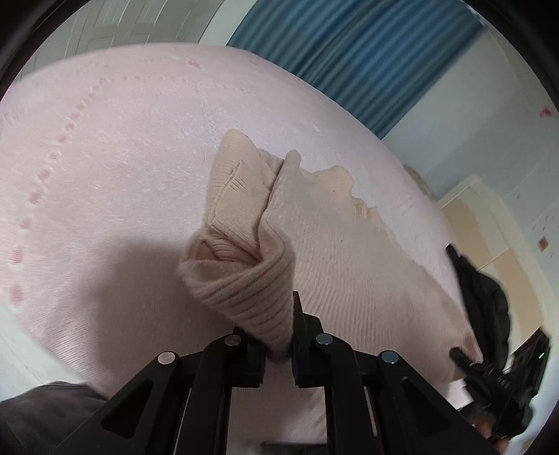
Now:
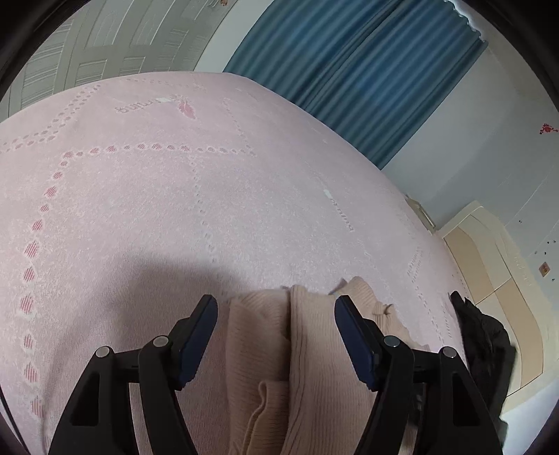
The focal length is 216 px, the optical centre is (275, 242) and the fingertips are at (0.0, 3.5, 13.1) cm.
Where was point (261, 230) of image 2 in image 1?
[254, 130]
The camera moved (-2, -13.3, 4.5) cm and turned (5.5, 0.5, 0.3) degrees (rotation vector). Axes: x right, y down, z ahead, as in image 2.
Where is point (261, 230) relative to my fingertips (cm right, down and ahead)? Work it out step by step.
In image 1: (254, 130)
Lens distortion: too large to triangulate
Depth by eye ≈ 27.4 cm
Right of the camera = (x - centre x) × depth / focal length = (261 - 275) × 27.4 / 216 = -1.8 cm
Down from the camera = (y - centre y) × depth / focal length = (230 - 242) × 27.4 / 216 = -1.5 cm
From the fingertips = (right, down, depth) - fingertips = (-1.8, -1.5, 27.4) - (0.0, 3.5, 13.1) = (-1.8, -5.0, 14.3) cm
If I closed now, would that point be between the fingertips? no
